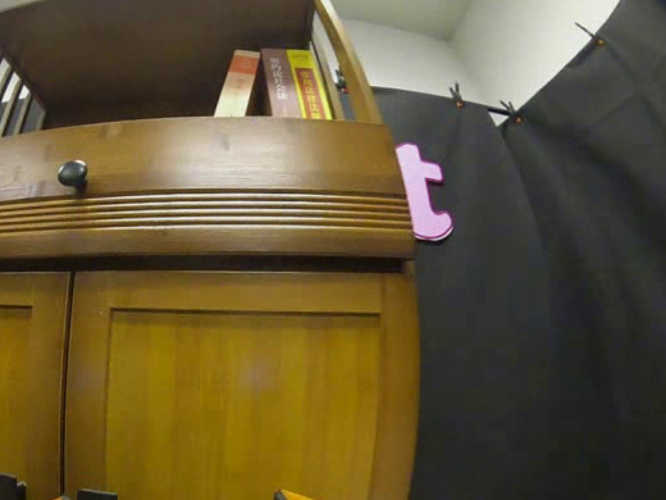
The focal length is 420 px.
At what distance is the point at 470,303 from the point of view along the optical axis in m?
0.94

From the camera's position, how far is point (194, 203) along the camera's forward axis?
1.061 ft

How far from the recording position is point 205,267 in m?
0.32

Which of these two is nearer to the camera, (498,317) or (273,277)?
(273,277)

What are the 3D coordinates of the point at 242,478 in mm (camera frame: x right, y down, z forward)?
(-54, 196, 262)

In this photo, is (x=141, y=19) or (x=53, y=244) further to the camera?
(x=141, y=19)

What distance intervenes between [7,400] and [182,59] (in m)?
0.79

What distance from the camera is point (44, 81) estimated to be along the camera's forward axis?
0.69 m

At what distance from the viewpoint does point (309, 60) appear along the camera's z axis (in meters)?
0.66

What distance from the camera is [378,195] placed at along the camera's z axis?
1.203 ft

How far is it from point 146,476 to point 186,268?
0.640 ft

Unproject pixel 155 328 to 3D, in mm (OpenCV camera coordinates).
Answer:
(-136, 69, 288)

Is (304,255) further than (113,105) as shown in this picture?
No

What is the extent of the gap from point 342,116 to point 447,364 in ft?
2.04

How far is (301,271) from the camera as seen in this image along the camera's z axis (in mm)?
333

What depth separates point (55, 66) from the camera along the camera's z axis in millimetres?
659

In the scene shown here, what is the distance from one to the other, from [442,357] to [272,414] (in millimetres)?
675

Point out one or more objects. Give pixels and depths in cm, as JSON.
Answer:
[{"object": "round dark knob", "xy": [72, 175], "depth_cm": 29.1}]
